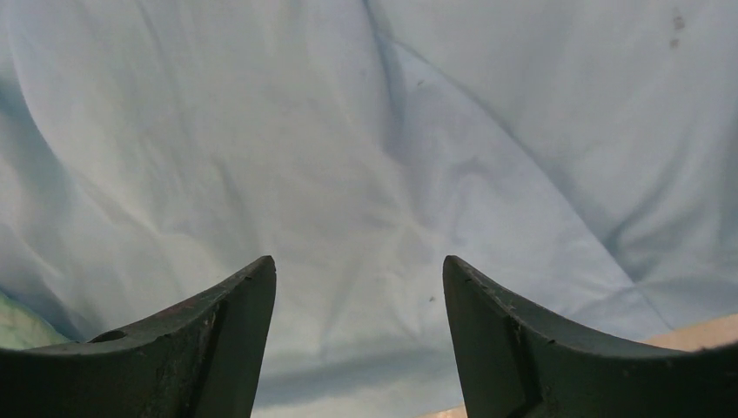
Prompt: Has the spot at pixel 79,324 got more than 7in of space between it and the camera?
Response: Yes

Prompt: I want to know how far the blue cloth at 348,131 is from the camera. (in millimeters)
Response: 257mm or so.

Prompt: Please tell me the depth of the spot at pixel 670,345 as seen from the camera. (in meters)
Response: Somewhere near 0.256m.

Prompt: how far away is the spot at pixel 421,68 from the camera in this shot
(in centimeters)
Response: Roughly 24.5cm from the viewpoint.

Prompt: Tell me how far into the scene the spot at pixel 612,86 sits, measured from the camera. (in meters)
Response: That's 0.228m.

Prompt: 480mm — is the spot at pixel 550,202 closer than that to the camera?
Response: Yes

